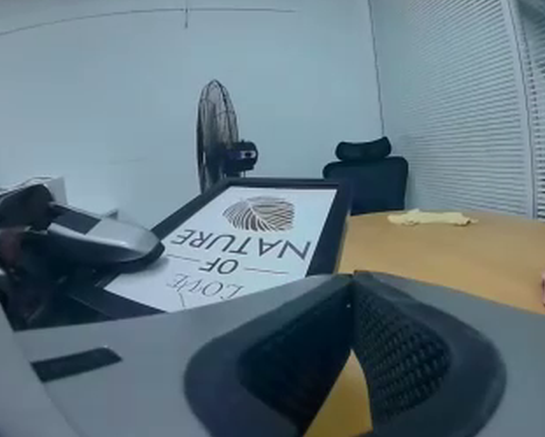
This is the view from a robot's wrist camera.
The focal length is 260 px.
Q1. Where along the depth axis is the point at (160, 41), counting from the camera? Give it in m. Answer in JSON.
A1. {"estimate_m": 1.684}

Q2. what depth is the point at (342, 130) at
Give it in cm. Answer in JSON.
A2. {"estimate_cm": 183.1}

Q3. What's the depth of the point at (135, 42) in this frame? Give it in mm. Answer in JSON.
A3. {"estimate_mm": 1680}

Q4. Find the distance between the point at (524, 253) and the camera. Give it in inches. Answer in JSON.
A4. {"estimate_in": 18.7}

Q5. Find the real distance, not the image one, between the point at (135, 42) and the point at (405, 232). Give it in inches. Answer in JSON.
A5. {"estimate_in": 84.2}

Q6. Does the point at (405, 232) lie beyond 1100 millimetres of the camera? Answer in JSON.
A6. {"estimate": false}

